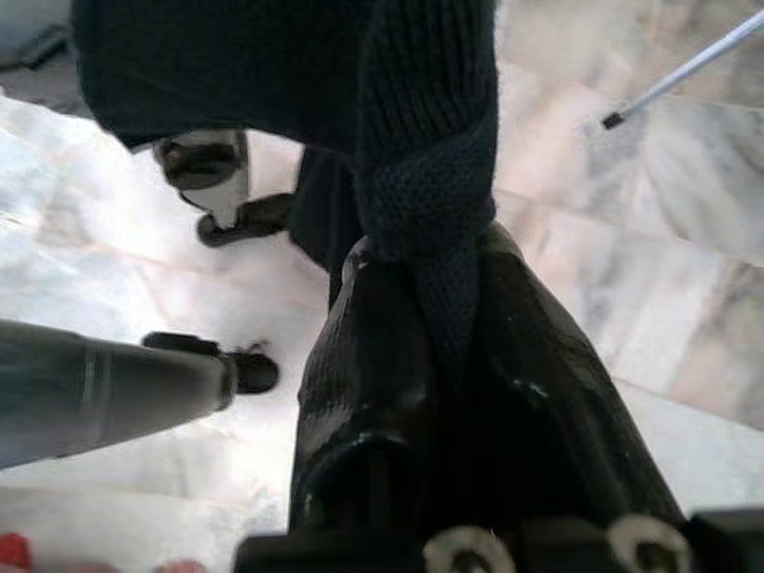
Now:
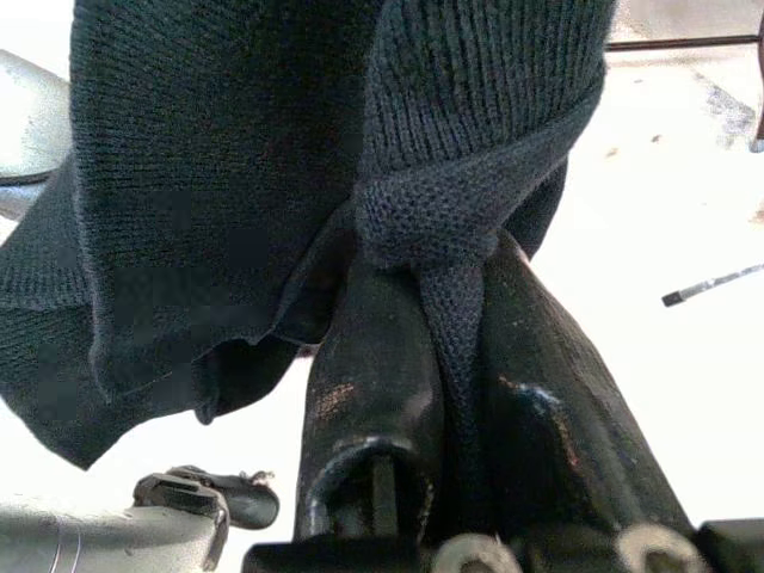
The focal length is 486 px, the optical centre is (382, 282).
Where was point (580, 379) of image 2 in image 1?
on the gripper
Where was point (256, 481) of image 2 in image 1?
[253, 352]
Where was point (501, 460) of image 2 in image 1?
on the gripper
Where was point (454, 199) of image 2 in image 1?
moved
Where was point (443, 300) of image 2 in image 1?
moved
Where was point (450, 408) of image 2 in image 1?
on the gripper
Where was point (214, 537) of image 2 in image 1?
[224, 376]
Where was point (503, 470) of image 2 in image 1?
on the gripper
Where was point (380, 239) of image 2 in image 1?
on the gripper
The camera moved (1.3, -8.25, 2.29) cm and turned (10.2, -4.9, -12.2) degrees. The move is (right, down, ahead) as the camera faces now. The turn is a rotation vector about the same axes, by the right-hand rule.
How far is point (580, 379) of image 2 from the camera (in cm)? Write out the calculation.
Match in image 1: it moves with the camera, so can't triangulate
Estimated depth ≈ 5.7 cm
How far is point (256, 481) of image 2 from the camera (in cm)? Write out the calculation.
Match in image 1: (253, 352)
Lens distortion: small
Without the rotation = (253, 352) rotated by (-10.2, 4.9, 12.2) degrees = (271, 415)
Parallax in y = 415 - 481 = -66 px
Pixels from centre = 415 - 282 = 133 px
Depth = (focal length · move down - pixels from centre · move ahead) / parallax = (486 · (-8.25) - 133 · 2.29) / (-66) = (-4009.5 - 304.57) / (-66) = -4314.07 / (-66) = 65.4 cm
